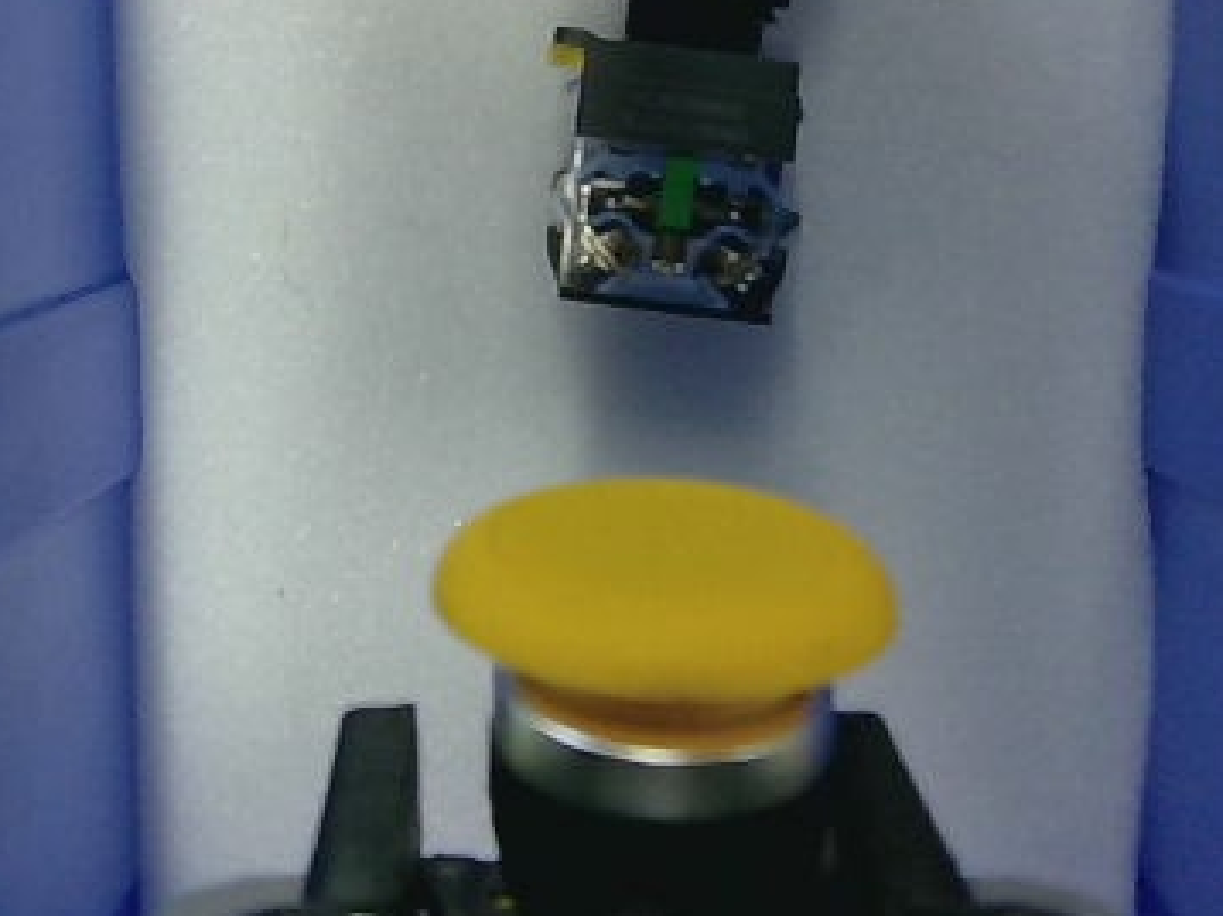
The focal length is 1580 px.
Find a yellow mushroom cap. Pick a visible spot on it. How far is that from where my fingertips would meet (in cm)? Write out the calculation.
Where the fingertips would meet: pixel (634, 800), depth ≈ 16.0 cm
Yellow mushroom cap: pixel (626, 586), depth ≈ 13.8 cm
Ahead = object depth - fingertip depth = 13.8 - 16.0 = -2.2 cm
Right of the fingertips ≈ -0.2 cm
Down from the fingertips ≈ -2.7 cm
Total distance = sqrt(ahead^2 + right^2 + down^2) = sqrt((-2.2)^2 + (-0.2)^2 + (-2.7)^2) = 3.5 cm
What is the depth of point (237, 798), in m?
0.274
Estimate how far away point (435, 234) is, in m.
0.266
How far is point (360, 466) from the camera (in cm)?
26.9
